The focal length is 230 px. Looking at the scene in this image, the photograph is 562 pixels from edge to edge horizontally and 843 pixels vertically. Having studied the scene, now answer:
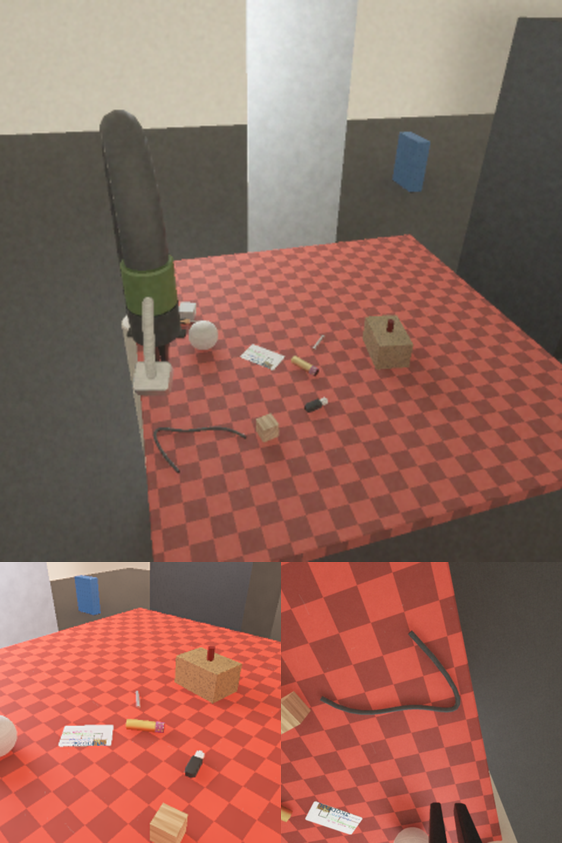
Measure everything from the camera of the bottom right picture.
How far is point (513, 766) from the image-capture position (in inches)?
45.60

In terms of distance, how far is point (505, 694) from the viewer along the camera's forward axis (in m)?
0.97

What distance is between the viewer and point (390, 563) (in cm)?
21.7

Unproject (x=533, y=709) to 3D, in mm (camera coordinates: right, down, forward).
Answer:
(471, 31, 1007)

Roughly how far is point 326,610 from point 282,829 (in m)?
0.40

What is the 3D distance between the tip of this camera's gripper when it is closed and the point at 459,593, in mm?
799

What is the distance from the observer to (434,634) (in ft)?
0.82

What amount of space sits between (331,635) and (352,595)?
0.05 meters

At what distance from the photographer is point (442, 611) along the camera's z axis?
0.786 feet

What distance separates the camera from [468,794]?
37.0cm

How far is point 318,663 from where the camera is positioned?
260 millimetres

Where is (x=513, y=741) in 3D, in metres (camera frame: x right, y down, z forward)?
(0.417, 0.178, 1.084)

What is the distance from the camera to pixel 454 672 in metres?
0.27

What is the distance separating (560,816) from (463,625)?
4.005ft

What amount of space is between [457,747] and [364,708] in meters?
0.14

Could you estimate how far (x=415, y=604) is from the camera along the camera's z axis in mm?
235

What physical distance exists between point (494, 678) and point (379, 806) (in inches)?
28.02

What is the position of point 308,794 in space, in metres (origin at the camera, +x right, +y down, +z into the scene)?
(-0.181, 0.148, 0.362)

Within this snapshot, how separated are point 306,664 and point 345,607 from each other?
0.08 m
